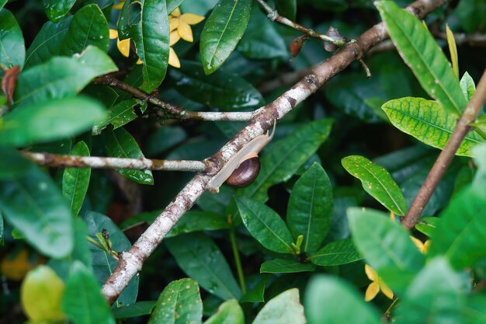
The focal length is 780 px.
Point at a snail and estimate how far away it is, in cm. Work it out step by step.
Pixel: (241, 165)
Endpoints: (214, 193), (274, 122)
Apparent span = √((274 - 214)² + (193 - 122)²) = 93 px
True span ≈ 5.8 cm
Distance from the camera = focal length × true span / apparent span = 780 × 5.8 / 93 = 48.6 cm
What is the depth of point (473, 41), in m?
0.69
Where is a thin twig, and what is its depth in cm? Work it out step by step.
Pixel: (116, 162)
Endpoints: (22, 153), (210, 165)
Apparent span = √((210 - 22)² + (165 - 153)²) = 188 px
True span ≈ 10.3 cm
Distance from the camera = focal length × true span / apparent span = 780 × 10.3 / 188 = 42.7 cm
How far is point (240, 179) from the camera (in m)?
0.49
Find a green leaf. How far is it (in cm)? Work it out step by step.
Pixel: (61, 76)
Endpoints: (14, 95), (110, 58)
Apparent span = √((110 - 14)² + (95 - 58)²) = 103 px
True span ≈ 5.2 cm
Distance from the camera = focal length × true span / apparent span = 780 × 5.2 / 103 = 39.4 cm
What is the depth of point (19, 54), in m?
0.47
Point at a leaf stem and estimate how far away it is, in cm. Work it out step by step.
Pixel: (237, 256)
Endpoints: (229, 216), (244, 293)
Apparent span = √((244 - 229)² + (293 - 216)²) = 78 px
True span ≈ 5.9 cm
Distance from the camera = focal length × true span / apparent span = 780 × 5.9 / 78 = 59.0 cm
